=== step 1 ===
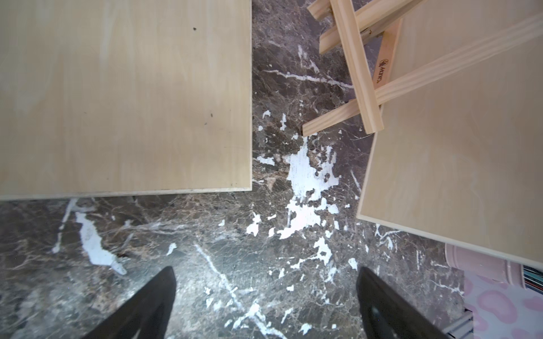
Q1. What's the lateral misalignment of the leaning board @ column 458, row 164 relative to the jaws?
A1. Around 19.3 cm right.

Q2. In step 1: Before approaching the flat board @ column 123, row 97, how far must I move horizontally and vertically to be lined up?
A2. 10.9 cm left and 6.8 cm up, then it's aligned.

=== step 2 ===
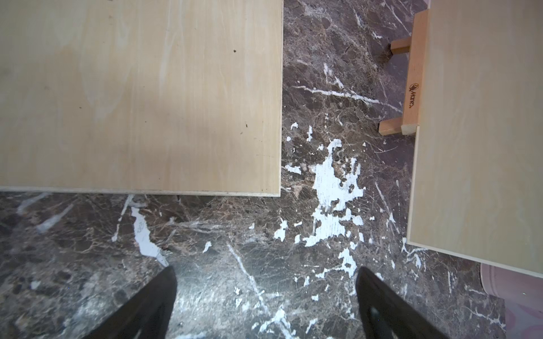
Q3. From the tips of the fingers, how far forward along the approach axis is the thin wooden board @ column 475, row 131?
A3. Roughly 16.3 cm ahead of the tips.

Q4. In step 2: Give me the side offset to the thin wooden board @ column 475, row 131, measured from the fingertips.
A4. Approximately 25.6 cm right.

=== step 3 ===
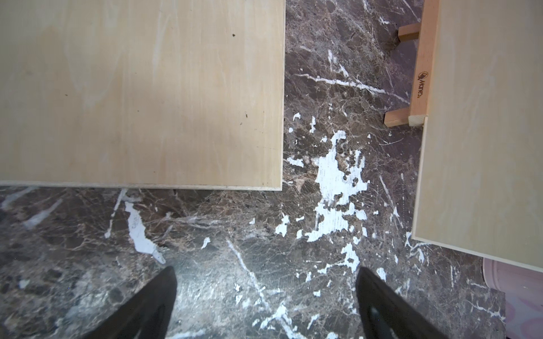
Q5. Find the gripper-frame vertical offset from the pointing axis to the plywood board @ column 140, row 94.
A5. Go 7.0 cm up.

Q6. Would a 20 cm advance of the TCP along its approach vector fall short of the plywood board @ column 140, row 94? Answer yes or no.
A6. No.

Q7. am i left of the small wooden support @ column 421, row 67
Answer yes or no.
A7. Yes.

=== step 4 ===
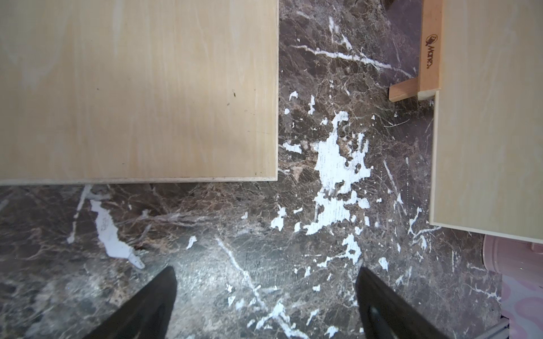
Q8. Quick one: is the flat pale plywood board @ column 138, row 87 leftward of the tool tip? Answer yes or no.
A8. Yes.

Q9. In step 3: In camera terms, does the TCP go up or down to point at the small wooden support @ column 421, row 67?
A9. Shift up.

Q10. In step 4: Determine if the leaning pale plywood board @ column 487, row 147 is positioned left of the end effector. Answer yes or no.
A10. No.

